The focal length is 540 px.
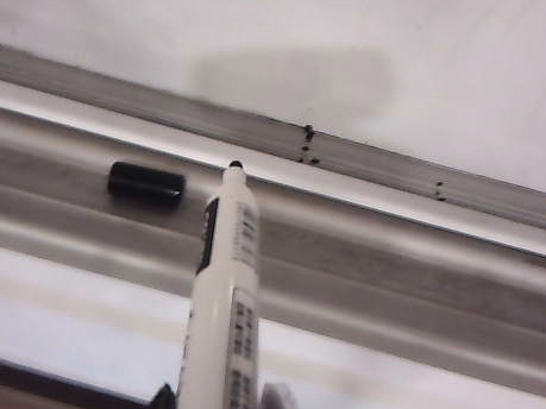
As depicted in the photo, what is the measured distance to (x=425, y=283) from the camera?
0.241m

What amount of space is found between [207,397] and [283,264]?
14.4 centimetres

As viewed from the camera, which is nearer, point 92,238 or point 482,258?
point 92,238

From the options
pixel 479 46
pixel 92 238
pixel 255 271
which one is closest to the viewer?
pixel 255 271

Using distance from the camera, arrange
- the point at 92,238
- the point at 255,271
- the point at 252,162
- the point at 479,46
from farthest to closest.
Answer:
1. the point at 252,162
2. the point at 92,238
3. the point at 479,46
4. the point at 255,271

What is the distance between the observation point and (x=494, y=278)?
0.252m

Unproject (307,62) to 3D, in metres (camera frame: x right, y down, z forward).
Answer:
(0.014, -0.057, 0.217)

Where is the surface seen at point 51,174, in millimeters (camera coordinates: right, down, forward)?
(-99, -14, 241)

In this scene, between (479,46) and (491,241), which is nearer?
(479,46)

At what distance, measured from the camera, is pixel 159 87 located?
23.9cm

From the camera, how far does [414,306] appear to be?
0.758ft

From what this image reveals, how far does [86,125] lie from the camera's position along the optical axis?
0.827 ft

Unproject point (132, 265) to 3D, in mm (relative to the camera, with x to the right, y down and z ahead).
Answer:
(-56, 24, 215)

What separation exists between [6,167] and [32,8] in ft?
0.227

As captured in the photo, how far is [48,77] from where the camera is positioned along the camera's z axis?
0.240 m

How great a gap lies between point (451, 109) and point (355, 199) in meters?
0.059

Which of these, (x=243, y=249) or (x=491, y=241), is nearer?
(x=243, y=249)

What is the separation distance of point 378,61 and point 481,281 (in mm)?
112

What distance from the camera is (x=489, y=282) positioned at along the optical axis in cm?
25.0

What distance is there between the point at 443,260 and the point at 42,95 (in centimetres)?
19.9

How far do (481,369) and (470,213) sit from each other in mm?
69

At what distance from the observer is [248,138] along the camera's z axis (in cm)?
24.2

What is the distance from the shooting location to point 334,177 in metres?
0.246
